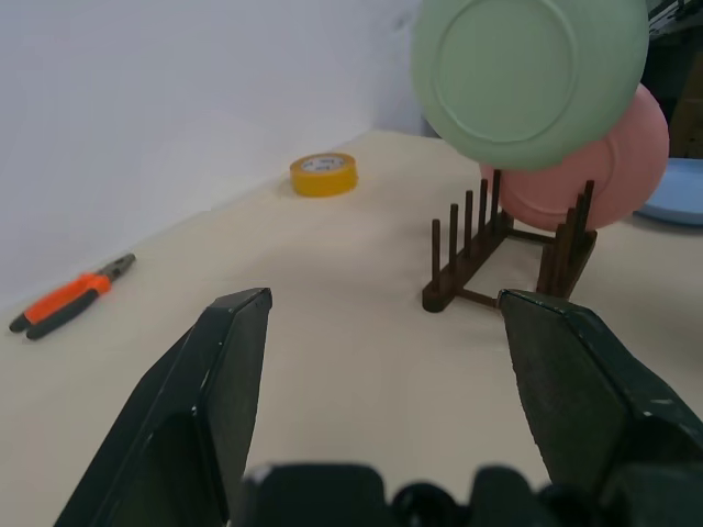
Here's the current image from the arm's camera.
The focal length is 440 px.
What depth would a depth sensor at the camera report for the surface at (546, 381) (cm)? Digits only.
8.1

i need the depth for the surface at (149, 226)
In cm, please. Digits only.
58.7

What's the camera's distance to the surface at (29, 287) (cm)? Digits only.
49.2

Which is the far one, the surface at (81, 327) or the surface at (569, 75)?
surface at (81, 327)

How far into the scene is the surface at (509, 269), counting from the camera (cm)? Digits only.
45.4

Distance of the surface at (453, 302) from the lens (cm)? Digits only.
41.7

